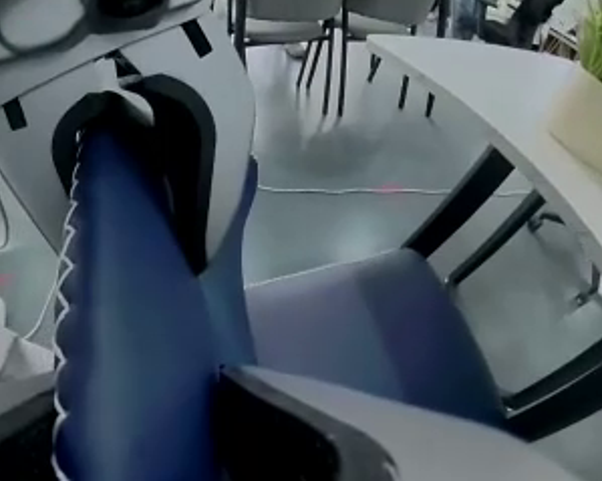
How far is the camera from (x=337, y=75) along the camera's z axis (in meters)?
1.80

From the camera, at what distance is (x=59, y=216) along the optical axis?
0.09m

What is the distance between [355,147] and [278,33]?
2.071ft

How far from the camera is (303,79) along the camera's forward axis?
1782 millimetres

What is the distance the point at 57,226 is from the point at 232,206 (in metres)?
0.08

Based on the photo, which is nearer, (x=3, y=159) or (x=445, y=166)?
(x=3, y=159)

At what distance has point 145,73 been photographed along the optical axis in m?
0.09

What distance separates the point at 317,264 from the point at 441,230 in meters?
0.52

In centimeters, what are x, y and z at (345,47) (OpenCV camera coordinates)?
(27.3, -91.2, 139.3)

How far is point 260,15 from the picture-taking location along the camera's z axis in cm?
102.5

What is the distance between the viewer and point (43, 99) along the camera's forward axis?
0.07 metres

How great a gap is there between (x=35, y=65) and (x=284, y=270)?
3.343ft

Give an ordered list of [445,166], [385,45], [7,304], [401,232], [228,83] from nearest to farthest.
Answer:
[228,83]
[385,45]
[7,304]
[401,232]
[445,166]

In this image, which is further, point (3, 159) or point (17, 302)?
point (17, 302)

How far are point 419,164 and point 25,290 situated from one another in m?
1.81

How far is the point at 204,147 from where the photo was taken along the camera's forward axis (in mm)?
120

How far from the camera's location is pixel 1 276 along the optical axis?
76.9cm

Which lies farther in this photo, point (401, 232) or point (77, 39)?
point (401, 232)

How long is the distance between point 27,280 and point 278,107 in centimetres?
147.8

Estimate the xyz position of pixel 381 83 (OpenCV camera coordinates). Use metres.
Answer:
(0.576, -0.988, 1.952)

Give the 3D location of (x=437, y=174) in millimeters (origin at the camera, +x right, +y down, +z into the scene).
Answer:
(669, -302, 1521)

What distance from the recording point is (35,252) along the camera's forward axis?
865mm

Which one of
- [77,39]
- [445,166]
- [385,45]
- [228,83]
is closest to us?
[77,39]
